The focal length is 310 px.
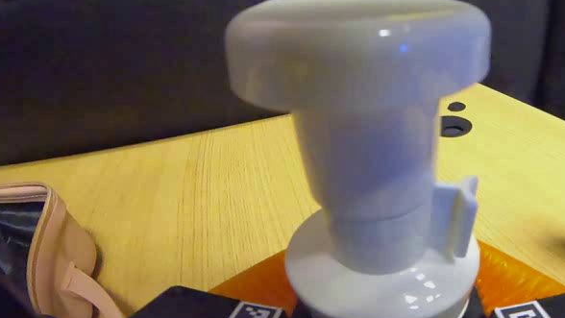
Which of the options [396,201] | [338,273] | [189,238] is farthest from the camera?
[189,238]

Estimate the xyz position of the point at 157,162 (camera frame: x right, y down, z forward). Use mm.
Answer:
(-159, 13, 368)

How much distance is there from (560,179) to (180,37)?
427 millimetres

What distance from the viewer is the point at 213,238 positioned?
26.1cm

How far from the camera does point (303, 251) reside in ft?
0.32

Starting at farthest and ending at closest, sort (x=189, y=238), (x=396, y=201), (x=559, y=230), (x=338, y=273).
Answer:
1. (x=189, y=238)
2. (x=559, y=230)
3. (x=338, y=273)
4. (x=396, y=201)

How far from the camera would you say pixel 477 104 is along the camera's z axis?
0.36m

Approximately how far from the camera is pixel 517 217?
195 mm

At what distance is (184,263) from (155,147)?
8.20 inches

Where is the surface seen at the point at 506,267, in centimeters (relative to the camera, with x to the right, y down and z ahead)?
(7.6, 5.3, 8.9)

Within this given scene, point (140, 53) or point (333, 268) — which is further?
point (140, 53)

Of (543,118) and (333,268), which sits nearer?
(333,268)

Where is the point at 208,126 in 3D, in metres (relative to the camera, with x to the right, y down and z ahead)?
(-0.100, -0.044, 0.408)

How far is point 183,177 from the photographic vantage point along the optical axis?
0.34 m

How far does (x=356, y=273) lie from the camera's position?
83 millimetres

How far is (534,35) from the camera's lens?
378 millimetres

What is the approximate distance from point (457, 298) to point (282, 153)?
28.8 centimetres

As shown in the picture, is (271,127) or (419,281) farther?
(271,127)

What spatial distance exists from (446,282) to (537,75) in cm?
62.8

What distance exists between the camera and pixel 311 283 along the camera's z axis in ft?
0.29

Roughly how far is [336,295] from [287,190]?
21.7cm

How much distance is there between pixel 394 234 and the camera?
2.69 inches

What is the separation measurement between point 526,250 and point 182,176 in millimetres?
332
